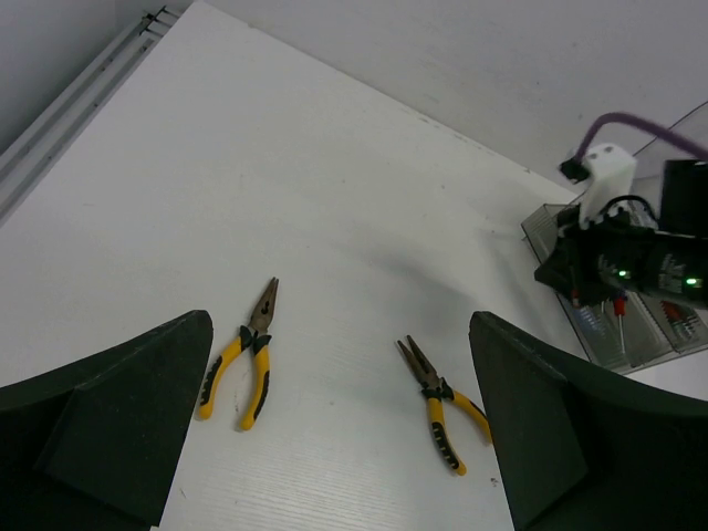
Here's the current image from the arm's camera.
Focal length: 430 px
* **range to pixel 474,224 (centimetres):** 68
* **depth of the grey-tinted trays at 603,332 (centimetres):** 62
* **camera depth of pixel 552,502 (centimetres):** 9
* **depth reading for pixel 71,210 (centimetres):** 43
* **pixel 86,34 z-depth (centimetres):** 61
* **depth at pixel 210,241 (centimetres):** 48
* **pixel 412,292 depth value (centimetres):** 56
* **pixel 144,249 distance to camera (centimetres):** 44
